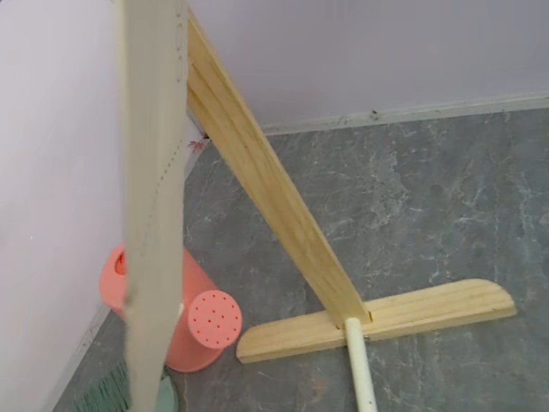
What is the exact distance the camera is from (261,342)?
0.478 meters

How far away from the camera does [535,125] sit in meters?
0.535

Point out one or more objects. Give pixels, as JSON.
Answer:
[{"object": "postcard", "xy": [151, 100]}]

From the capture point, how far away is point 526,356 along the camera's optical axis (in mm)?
407

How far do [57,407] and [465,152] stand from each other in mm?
517

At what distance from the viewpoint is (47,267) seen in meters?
0.555

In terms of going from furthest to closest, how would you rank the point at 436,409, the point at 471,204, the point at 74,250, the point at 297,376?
the point at 74,250 > the point at 471,204 > the point at 297,376 > the point at 436,409

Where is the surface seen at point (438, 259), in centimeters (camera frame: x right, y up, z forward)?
(13.2, -4.3, 48.1)

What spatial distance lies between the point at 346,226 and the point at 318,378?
15.9 cm

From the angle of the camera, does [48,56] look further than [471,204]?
Yes

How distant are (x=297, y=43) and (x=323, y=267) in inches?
12.21

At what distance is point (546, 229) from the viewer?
18.23 inches

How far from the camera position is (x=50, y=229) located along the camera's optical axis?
0.558m

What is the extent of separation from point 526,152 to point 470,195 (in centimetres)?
5.9

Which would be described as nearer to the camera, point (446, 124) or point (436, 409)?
point (436, 409)

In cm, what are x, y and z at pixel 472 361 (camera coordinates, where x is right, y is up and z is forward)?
(13.5, -10.6, 41.7)

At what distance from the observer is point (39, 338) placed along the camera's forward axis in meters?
0.548

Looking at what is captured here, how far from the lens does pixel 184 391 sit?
487 millimetres
